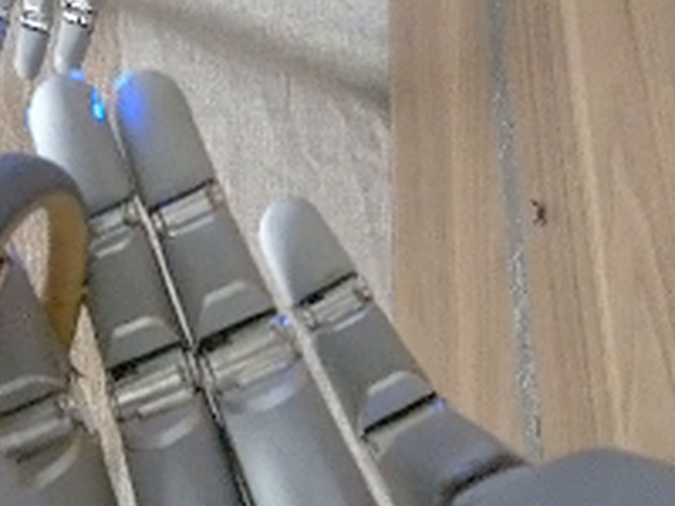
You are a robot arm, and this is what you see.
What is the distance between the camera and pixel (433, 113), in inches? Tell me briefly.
Pixel (433, 113) has a depth from the camera of 25.4 inches.
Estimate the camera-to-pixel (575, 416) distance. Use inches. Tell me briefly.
Seen from the camera, pixel (575, 416) lies at a depth of 14.1 inches.
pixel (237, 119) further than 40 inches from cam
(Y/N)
N.
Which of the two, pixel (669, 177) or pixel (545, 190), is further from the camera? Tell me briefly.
Between pixel (669, 177) and pixel (545, 190), the one lying at greater depth is pixel (545, 190).
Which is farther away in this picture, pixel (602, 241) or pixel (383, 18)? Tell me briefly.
Of pixel (602, 241) and pixel (383, 18), the more distant from the viewpoint is pixel (383, 18).
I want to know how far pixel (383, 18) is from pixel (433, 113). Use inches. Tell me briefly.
The straight-line distance between pixel (383, 18) and pixel (433, 113) is 10.0 inches.
